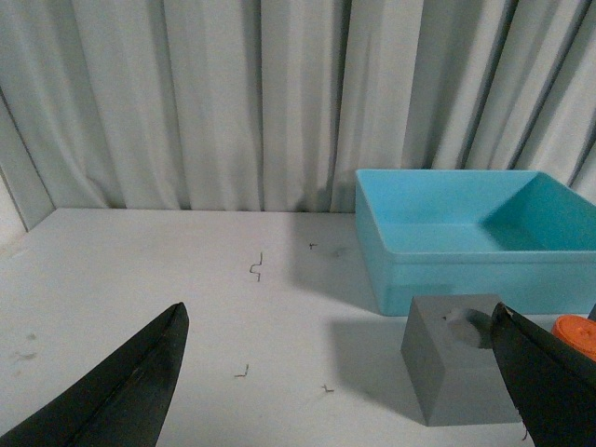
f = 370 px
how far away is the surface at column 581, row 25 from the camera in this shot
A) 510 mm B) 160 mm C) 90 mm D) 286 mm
A
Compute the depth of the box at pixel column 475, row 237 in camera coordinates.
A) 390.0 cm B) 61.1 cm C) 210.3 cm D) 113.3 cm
B
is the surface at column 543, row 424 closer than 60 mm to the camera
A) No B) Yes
A
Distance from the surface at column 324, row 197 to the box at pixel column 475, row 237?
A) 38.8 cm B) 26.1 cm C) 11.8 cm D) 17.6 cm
B
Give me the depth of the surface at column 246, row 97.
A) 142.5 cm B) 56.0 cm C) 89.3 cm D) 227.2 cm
B
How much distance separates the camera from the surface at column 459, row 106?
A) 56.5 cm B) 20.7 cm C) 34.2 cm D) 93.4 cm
A
